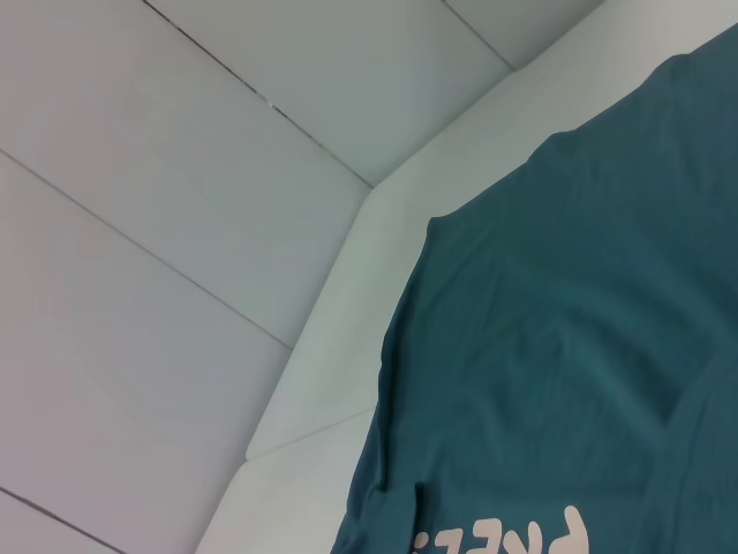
Comparing how far the surface at column 121, row 343 and the surface at column 714, row 522 are from the camera, the farther is the surface at column 121, row 343.
Measured from the camera, the surface at column 450, row 516 is 53 centimeters away.
Of the surface at column 625, row 154 and the surface at column 204, row 83, the shallower in depth is the surface at column 625, row 154.
The depth of the surface at column 423, row 483 is 58 centimeters.
The distance between the camera and the surface at column 441, row 478 comes out to 56 centimeters.
